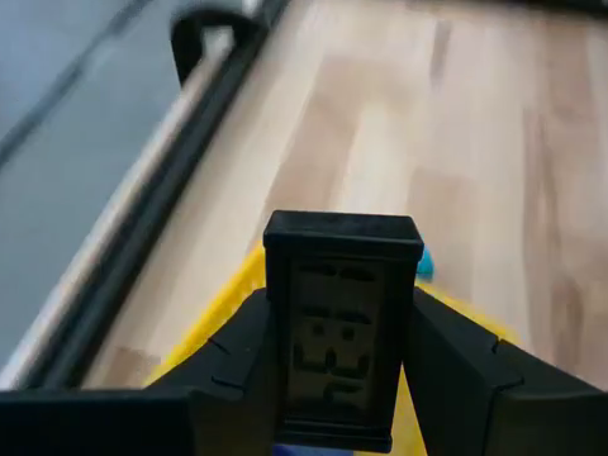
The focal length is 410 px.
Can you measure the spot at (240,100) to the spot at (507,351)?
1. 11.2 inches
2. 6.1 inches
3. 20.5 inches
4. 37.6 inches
1.
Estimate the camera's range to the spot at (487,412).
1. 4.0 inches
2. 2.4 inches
2.
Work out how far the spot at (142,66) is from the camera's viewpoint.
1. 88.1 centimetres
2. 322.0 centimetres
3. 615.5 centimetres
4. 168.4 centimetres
4.
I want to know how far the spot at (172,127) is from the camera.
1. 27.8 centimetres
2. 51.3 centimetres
1.
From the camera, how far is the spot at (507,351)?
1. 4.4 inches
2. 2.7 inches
2.
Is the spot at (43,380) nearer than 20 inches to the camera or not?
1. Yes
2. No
1.
